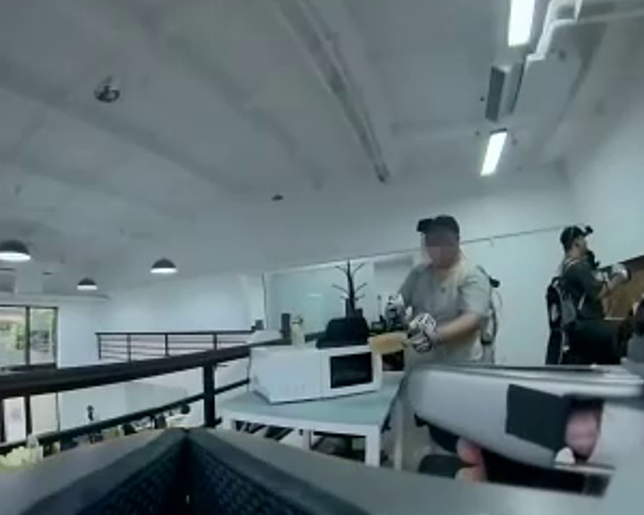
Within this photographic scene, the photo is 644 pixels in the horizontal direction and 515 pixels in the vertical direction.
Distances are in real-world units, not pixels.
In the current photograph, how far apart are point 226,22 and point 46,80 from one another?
1942mm

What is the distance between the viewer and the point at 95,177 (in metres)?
4.211

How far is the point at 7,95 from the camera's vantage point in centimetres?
215.5

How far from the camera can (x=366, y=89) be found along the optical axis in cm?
347.3

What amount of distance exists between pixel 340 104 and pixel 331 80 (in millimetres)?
422

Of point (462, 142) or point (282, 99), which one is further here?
point (462, 142)

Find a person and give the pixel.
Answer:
[445,299]

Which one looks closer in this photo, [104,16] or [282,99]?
[104,16]

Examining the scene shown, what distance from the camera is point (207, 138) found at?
13.691ft

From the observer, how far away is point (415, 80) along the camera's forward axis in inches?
142.63

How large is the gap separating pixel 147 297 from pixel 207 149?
13.739 feet

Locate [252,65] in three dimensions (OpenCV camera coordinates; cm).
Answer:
(-58.8, -199.1, 308.5)

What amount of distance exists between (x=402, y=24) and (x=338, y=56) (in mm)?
662

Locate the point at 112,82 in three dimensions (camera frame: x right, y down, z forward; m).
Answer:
(-1.434, -1.369, 1.914)

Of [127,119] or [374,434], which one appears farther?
[127,119]

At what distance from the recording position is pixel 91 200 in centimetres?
466.4

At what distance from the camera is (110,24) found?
6.748 feet

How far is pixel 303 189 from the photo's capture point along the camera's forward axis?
254.97 inches
